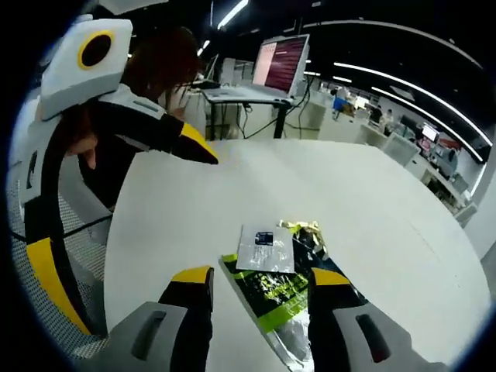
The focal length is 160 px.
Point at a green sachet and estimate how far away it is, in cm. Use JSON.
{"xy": [271, 295], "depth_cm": 14.3}
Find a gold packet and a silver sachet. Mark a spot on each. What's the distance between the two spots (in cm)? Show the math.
Gold packet: pixel (303, 228), depth ≈ 22.2 cm
Silver sachet: pixel (266, 249), depth ≈ 18.5 cm
Offset in the image plane ≈ 5.7 cm
Depth offset = 22.2 − 18.5 = 3.7 cm
Straight-line distance = √(offset in the image plane² + depth offset²) = √(5.7² + 3.7²) = 6.8 cm
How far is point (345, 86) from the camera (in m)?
3.774
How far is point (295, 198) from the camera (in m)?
0.280
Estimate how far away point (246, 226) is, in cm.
21.6
